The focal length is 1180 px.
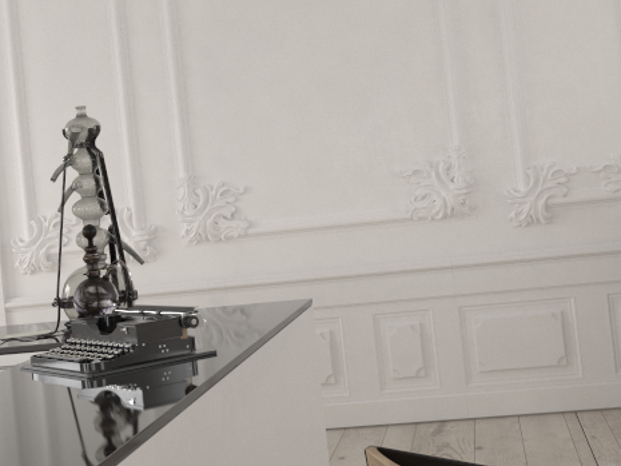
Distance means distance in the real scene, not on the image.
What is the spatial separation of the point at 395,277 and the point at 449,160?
2.12ft

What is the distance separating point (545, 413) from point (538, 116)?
1.48m

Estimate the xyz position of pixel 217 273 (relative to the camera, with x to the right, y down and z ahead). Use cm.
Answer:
(-49, 21, 617)

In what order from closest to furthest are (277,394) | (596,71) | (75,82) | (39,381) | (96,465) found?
1. (96,465)
2. (39,381)
3. (277,394)
4. (596,71)
5. (75,82)

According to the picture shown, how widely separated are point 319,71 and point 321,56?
8cm

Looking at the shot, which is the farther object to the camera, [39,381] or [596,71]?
[596,71]

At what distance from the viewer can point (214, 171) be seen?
6.14 m

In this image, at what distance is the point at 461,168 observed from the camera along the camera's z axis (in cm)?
593

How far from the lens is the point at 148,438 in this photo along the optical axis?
74.6 inches

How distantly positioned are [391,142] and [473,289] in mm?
844

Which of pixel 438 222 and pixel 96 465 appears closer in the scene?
pixel 96 465

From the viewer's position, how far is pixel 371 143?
602cm

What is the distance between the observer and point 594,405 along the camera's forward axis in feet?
19.4

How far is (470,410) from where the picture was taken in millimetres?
5996

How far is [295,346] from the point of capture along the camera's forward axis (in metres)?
3.36

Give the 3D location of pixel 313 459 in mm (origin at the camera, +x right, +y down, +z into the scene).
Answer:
(7, 654, 3476)

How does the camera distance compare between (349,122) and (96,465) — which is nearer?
(96,465)

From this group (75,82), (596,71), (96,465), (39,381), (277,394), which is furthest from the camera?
(75,82)

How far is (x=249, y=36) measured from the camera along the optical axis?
19.9 ft

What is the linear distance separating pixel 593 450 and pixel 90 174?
275 cm

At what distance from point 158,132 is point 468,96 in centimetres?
162

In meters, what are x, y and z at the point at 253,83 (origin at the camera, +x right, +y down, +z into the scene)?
(-0.30, -0.78, 6.09)

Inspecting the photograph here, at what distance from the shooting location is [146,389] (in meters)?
2.26
